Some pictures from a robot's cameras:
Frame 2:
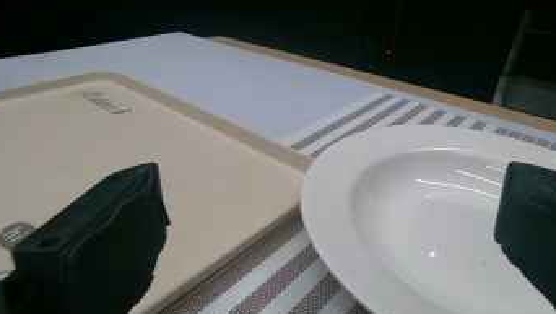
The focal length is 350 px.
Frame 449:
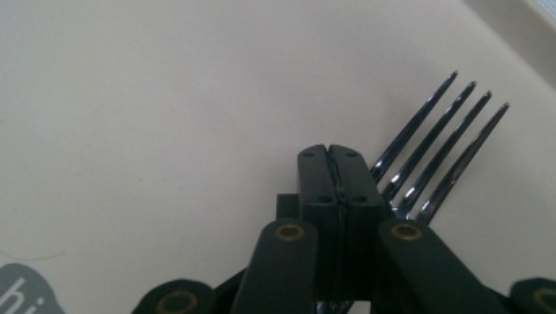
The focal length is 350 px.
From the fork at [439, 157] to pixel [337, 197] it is 2.2 in.
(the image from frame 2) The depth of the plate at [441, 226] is 8.6 in.
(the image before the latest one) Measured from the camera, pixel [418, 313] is 5.6 in away.
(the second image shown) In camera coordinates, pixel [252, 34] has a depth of 4.9 in.
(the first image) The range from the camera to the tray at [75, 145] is 12.7 in.
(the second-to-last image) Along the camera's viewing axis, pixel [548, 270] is 2.7 in out.
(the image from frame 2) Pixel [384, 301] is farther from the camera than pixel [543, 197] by 3.0 in.
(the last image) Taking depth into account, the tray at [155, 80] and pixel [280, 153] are 2.0 in apart.
